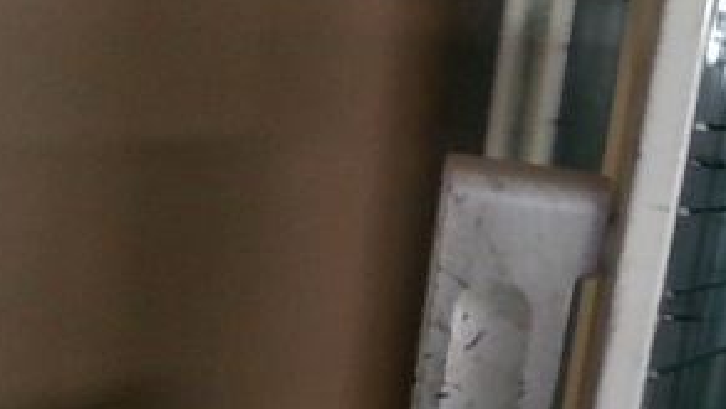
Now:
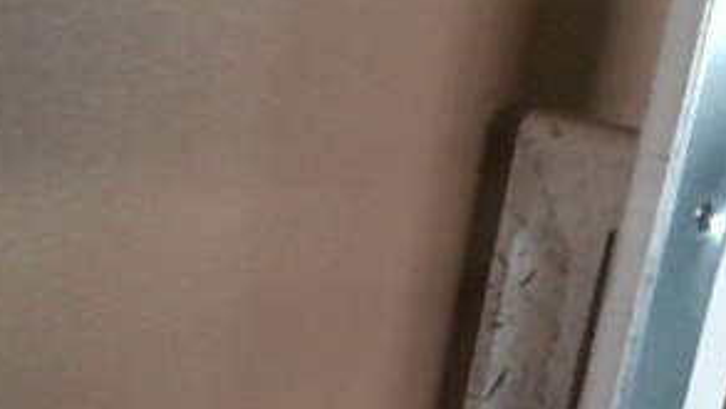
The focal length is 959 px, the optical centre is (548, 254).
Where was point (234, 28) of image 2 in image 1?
out of view
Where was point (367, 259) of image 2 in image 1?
out of view
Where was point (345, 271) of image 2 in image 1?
out of view
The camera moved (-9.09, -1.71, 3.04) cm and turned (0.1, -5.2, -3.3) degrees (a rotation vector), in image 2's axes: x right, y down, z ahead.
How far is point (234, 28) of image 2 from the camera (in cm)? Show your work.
Same point in image 1: out of view, so can't triangulate
Estimated depth ≈ 12.9 cm
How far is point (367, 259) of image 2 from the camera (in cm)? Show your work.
Same point in image 1: out of view, so can't triangulate
Estimated depth ≈ 15.8 cm
